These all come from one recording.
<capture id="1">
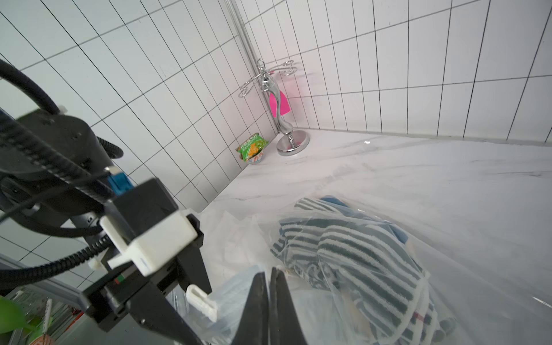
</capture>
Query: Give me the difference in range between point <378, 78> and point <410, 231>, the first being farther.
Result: It's 7.1 in deeper.
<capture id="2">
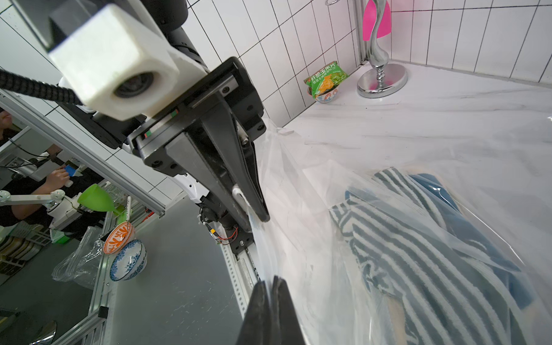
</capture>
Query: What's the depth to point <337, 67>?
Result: That's 28.8 in.
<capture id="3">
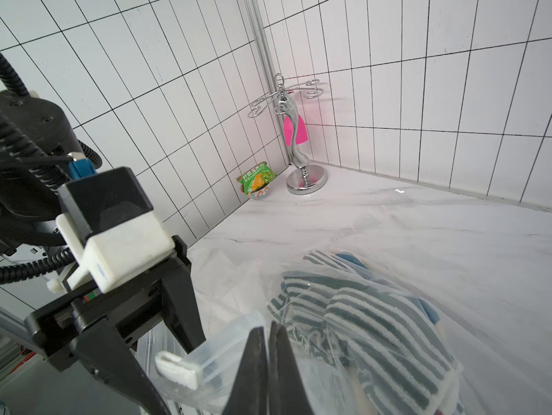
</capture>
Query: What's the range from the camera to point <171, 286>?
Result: Its depth is about 6.5 in.
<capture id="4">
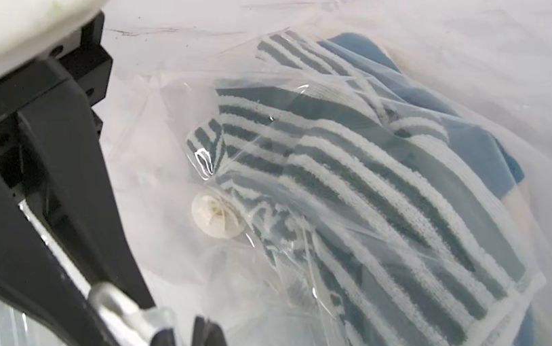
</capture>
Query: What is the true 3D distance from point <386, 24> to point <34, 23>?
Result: roughly 21.2 in
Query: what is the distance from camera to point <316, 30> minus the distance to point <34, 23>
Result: Roughly 20.1 in.
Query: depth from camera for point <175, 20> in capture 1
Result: 26.5 in.
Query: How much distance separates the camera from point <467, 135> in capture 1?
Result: Roughly 20.4 in from the viewpoint.
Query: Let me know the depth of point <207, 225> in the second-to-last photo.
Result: Its depth is about 34.6 in.
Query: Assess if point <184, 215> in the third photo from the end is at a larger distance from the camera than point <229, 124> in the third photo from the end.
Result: yes
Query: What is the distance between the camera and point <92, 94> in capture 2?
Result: Approximately 2.8 in.
